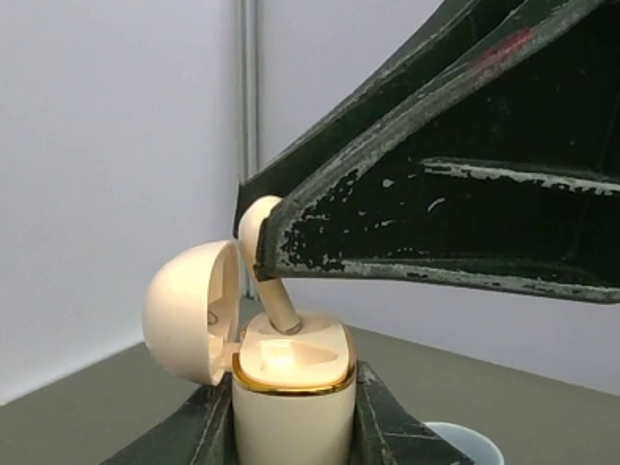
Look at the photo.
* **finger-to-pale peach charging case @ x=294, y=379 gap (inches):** 1.2
